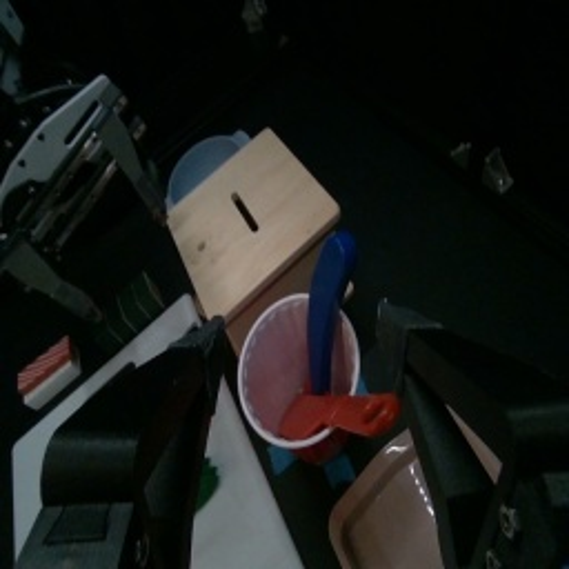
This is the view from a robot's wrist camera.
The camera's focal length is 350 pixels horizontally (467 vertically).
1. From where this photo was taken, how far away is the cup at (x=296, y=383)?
The cup at (x=296, y=383) appears at a camera distance of 0.318 m.
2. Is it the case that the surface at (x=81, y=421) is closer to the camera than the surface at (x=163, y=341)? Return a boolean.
true
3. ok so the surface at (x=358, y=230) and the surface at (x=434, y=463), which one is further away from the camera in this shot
As for the surface at (x=358, y=230) and the surface at (x=434, y=463), the farther away is the surface at (x=358, y=230).
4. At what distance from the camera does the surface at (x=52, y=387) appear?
Seen from the camera, the surface at (x=52, y=387) lies at a depth of 0.480 m.
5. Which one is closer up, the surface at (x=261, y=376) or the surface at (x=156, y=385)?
Depth-wise, of the surface at (x=261, y=376) and the surface at (x=156, y=385), the nearer is the surface at (x=156, y=385).
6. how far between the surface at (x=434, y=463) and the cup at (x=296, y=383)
Straight-line distance, the surface at (x=434, y=463) to the cup at (x=296, y=383): 0.216 m.
